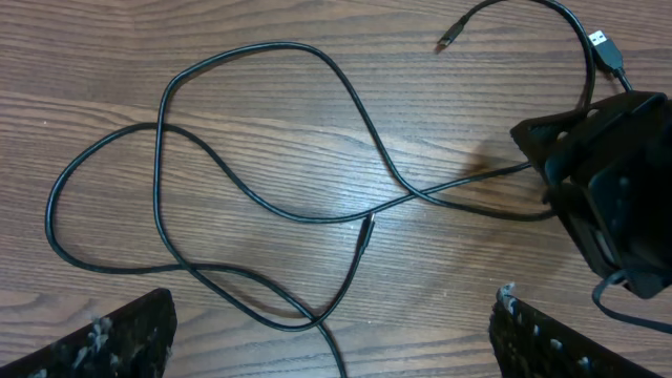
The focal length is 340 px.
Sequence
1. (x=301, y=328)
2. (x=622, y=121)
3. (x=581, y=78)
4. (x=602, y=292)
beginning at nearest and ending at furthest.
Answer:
(x=622, y=121), (x=301, y=328), (x=602, y=292), (x=581, y=78)

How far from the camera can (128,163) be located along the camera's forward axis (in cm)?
28.7

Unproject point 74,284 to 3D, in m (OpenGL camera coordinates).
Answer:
(-0.213, -0.076, -0.274)

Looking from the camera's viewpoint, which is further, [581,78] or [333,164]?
[581,78]

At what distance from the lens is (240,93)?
11.79 inches

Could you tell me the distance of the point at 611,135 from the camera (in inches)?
6.99

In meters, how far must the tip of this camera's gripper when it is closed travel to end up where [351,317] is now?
0.203

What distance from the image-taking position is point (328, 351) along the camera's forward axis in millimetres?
280

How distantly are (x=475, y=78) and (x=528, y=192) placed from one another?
0.115m

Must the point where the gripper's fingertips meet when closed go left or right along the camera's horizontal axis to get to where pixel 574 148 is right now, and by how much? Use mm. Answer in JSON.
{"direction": "right", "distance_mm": 131}

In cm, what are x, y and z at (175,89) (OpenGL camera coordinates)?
(-14.1, 8.7, -29.6)

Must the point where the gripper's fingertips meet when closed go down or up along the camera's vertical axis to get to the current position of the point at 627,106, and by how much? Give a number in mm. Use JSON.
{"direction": "up", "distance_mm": 78}

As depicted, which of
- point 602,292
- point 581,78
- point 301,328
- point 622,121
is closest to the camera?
point 622,121

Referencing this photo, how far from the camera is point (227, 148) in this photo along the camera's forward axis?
29.3 cm

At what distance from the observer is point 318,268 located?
28.7cm

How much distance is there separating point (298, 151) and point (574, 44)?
0.931 ft

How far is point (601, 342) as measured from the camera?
0.294 metres

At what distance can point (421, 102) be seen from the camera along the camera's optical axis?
30.8 centimetres

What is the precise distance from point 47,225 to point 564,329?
13.71 inches

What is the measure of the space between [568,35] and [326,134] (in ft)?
0.836

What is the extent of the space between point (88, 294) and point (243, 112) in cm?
19.5

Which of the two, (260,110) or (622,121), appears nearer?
(622,121)

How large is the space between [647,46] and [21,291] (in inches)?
23.58

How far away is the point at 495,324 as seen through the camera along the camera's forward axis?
3.69 inches

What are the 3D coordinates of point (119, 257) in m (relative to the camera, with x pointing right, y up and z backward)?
(-0.179, -0.056, -0.278)

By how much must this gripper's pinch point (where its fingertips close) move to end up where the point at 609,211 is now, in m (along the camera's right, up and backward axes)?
(0.140, 0.023, -0.077)
